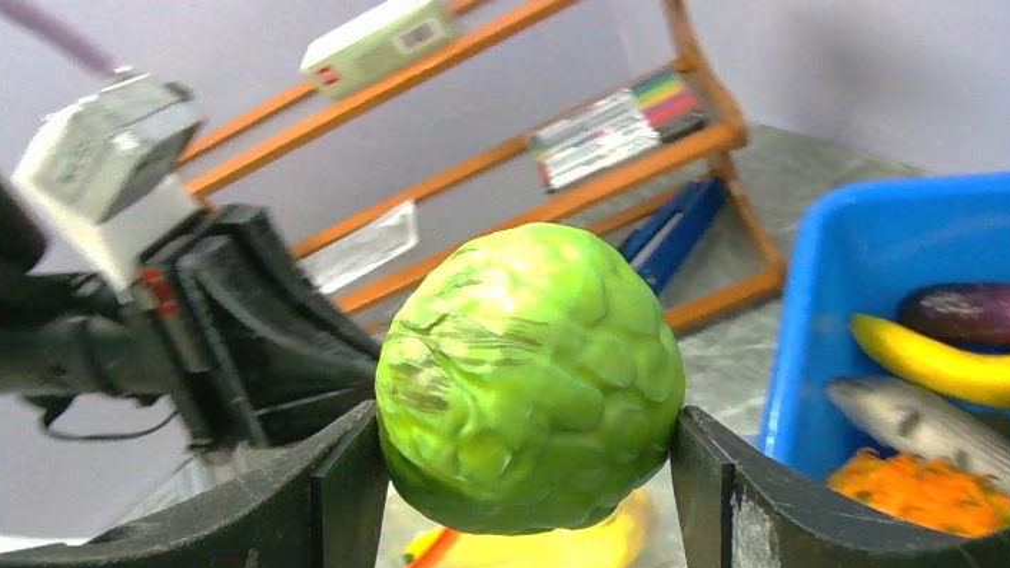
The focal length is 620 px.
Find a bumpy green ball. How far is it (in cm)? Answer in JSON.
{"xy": [528, 375], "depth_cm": 11.5}
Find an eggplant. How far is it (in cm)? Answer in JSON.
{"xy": [996, 314], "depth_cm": 41.6}
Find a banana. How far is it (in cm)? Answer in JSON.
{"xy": [987, 379], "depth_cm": 41.1}
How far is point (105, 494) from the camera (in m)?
0.739
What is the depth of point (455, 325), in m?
0.118
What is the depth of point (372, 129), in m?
0.725
